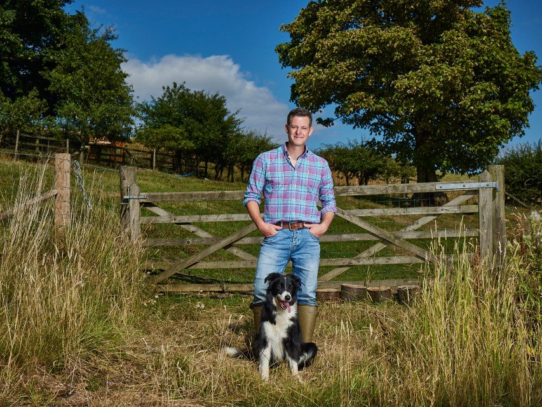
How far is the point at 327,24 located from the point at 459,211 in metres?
16.2

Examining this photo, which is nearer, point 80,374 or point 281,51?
point 80,374

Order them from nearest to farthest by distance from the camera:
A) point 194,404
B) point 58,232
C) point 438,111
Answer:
point 194,404
point 58,232
point 438,111

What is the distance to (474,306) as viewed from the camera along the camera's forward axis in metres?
3.75

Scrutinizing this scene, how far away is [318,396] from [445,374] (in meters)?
0.98

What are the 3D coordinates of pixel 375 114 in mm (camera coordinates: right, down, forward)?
(4941, -4205, 20799)

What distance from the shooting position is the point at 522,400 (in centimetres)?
320

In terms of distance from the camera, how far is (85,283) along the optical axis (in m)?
4.74

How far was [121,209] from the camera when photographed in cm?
685

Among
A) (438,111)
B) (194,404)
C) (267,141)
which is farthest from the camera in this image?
(267,141)

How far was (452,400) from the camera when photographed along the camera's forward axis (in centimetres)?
318

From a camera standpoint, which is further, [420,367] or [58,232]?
[58,232]

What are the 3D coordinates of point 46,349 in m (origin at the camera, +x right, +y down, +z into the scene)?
(-1.89, 1.23, 3.78)

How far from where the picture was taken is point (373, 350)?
424cm

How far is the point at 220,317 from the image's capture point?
5615mm

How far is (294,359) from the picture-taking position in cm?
370

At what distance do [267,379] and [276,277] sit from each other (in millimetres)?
827

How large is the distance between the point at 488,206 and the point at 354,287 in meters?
2.30

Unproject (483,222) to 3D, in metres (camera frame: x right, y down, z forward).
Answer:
(3.11, 0.28, 6.44)

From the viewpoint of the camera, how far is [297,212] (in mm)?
3795

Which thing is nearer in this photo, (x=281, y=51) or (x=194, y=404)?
(x=194, y=404)

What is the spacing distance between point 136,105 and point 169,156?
4658 mm

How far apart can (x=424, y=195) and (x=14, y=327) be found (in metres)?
21.8
